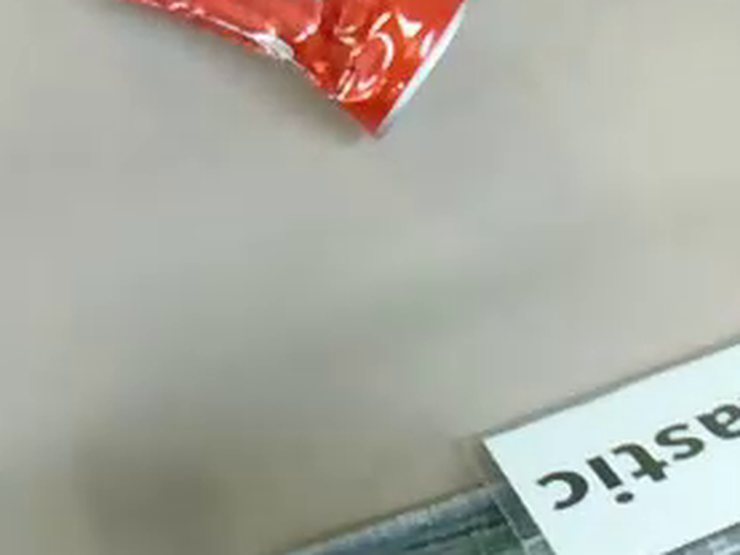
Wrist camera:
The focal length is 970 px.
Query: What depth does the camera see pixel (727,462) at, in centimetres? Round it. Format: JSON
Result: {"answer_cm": 26}
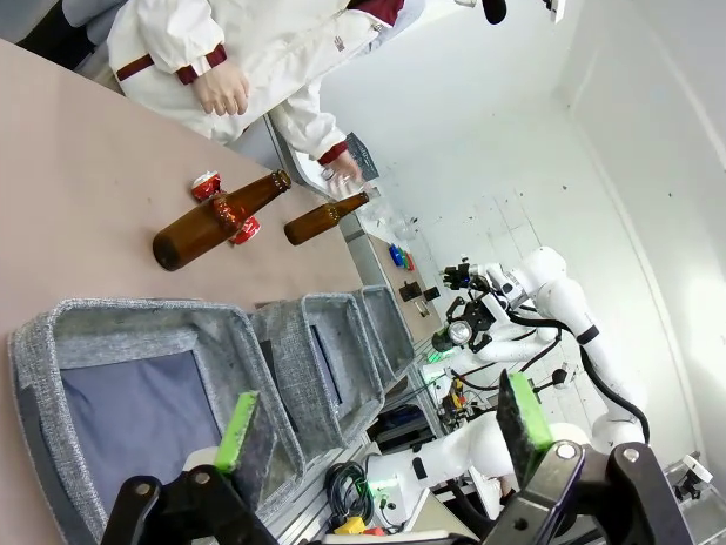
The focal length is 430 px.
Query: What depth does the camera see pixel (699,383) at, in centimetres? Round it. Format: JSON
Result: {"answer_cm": 282}
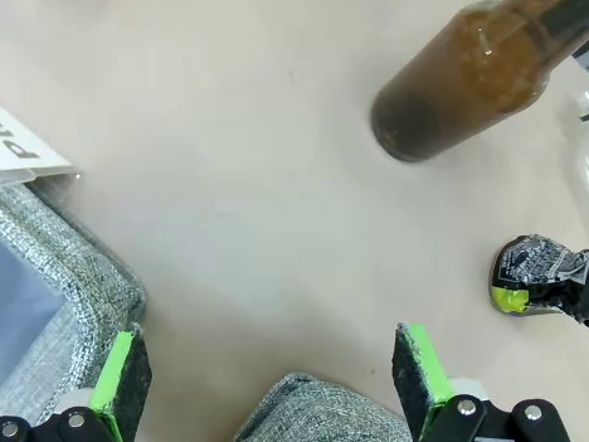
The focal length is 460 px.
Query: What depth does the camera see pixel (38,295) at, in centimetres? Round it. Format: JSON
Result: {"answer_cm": 22}
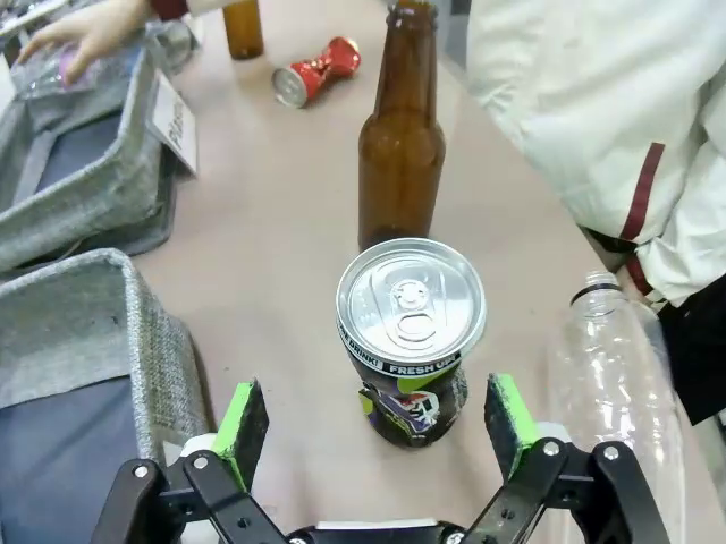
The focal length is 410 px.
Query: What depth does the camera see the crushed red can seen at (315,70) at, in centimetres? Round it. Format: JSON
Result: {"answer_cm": 42}
